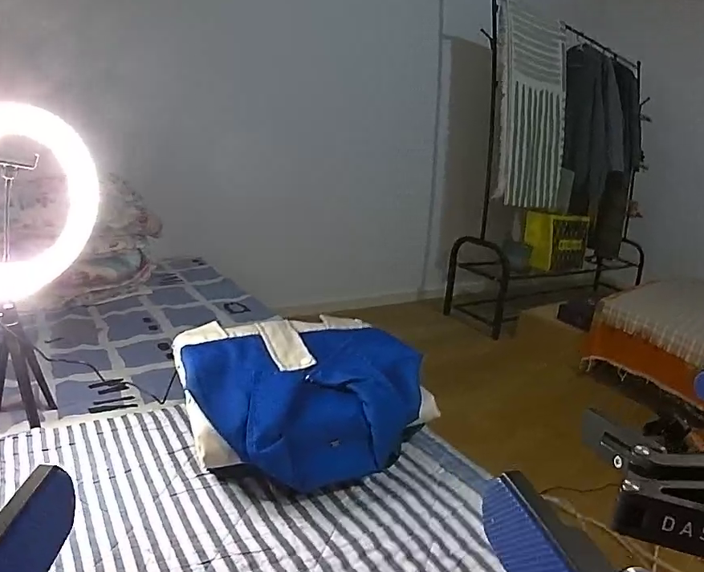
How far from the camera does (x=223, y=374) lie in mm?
618

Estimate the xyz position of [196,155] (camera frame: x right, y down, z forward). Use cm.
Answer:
(-53.2, -47.0, 165.2)

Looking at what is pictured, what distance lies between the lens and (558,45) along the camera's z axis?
7.697ft

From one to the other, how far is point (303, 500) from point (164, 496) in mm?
174

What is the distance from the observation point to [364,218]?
2.152m

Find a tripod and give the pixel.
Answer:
(4, 210)

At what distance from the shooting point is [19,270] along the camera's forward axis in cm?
55.4

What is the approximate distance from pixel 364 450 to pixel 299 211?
145.2 centimetres

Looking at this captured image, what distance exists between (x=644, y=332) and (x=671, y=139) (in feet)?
6.680

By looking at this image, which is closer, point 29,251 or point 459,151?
point 29,251

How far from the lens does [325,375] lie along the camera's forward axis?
2.146 feet

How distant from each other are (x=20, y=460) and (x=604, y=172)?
2827 millimetres

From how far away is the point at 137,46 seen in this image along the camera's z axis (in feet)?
4.689

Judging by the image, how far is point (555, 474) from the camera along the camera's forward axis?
1.134 metres

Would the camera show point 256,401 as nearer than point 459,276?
Yes

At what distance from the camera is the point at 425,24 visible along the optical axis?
208.9 cm

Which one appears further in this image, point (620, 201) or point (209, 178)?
point (620, 201)

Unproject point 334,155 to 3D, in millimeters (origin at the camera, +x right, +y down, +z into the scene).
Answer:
(-61, -533, 1985)
